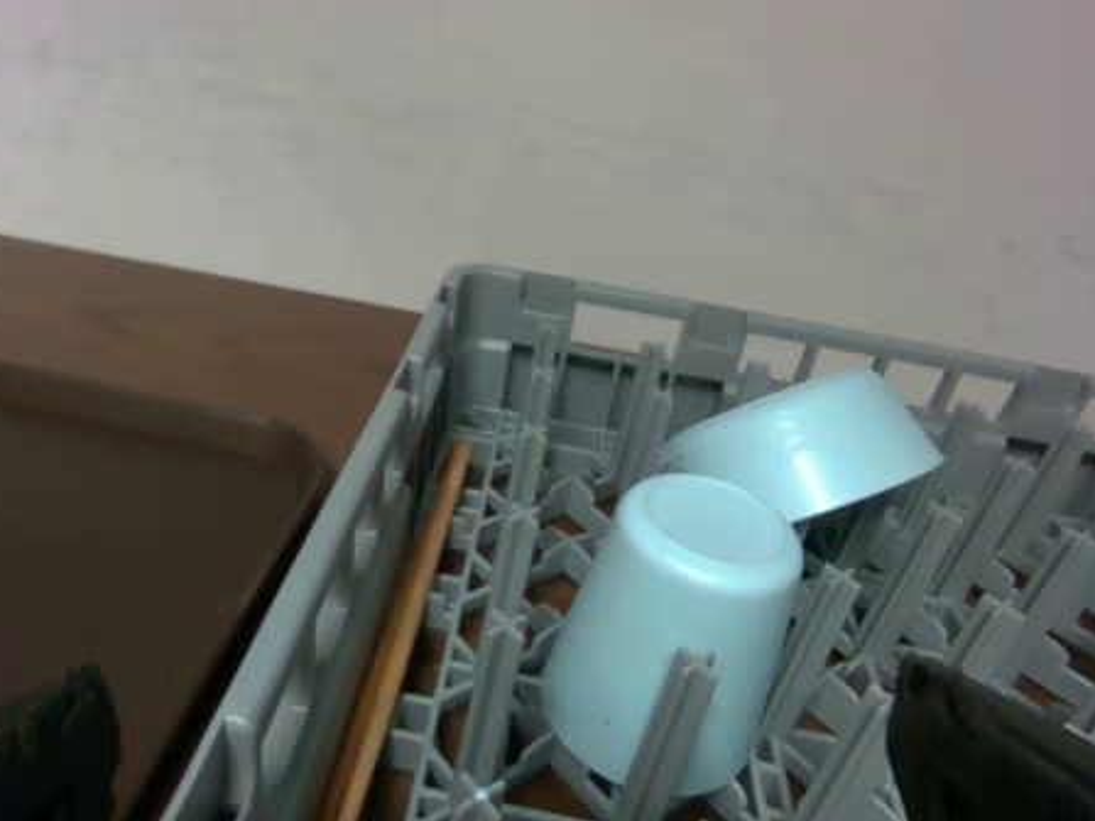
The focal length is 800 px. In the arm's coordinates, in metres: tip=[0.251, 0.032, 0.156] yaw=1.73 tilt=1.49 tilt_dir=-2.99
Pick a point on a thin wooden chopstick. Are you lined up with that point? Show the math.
Thin wooden chopstick: pixel (380, 694)
Where the gripper would land, going straight down: below the picture
Offset right in the picture ≈ -0.021 m
Offset up in the picture ≈ 0.131 m
Picture right, in the arm's axes = (cos(yaw), sin(yaw)) = (cos(1.73), sin(1.73)) = (-0.159, 0.987)
Picture up, in the arm's axes = (-sin(yaw), cos(yaw)) = (-0.987, -0.159)
Move = offset right × picture right + offset up × picture up = -0.021 × (-0.159, 0.987) + 0.131 × (-0.987, -0.159) = (-0.126, -0.042) m
Goal = tip + move = (0.251, 0.032) + (-0.126, -0.042) = (0.125, -0.010) m
Length of the move = √((-0.126)² + (-0.042)²) = 0.133 m
Lined up (within 0.02 m)? 0.133 ≥ 0.02, so no
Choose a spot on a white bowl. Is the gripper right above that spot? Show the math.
White bowl: pixel (821, 442)
Where the gripper would land, going straight down: below the picture
Offset right in the picture ≈ 0.133 m
Offset up in the picture ≈ 0.196 m
Picture right, in the arm's axes = (cos(yaw), sin(yaw)) = (cos(1.73), sin(1.73)) = (-0.159, 0.987)
Picture up, in the arm's axes = (-sin(yaw), cos(yaw)) = (-0.987, -0.159)
Move = offset right × picture right + offset up × picture up = 0.133 × (-0.159, 0.987) + 0.196 × (-0.987, -0.159) = (-0.215, 0.100) m
Goal = tip + move = (0.251, 0.032) + (-0.215, 0.100) = (0.036, 0.132) m
Length of the move = √((-0.215)² + 0.100²) = 0.237 m
Lined up (within 0.02 m)? 0.237 ≥ 0.02, so no
